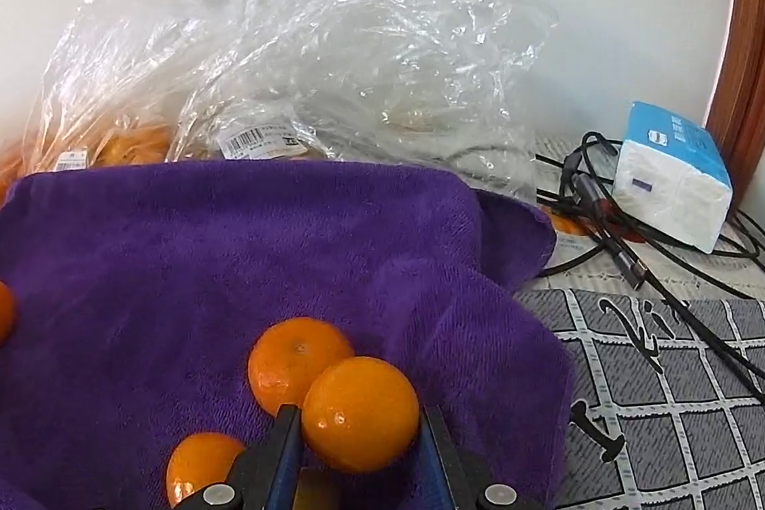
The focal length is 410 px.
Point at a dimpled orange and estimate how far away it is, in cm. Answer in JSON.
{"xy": [296, 371], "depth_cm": 13.4}
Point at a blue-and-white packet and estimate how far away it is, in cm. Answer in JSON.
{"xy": [675, 175], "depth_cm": 19.9}
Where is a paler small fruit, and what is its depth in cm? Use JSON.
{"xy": [311, 501], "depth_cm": 10.9}
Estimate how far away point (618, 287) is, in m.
0.192
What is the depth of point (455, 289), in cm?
14.6
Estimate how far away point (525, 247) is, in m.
0.197
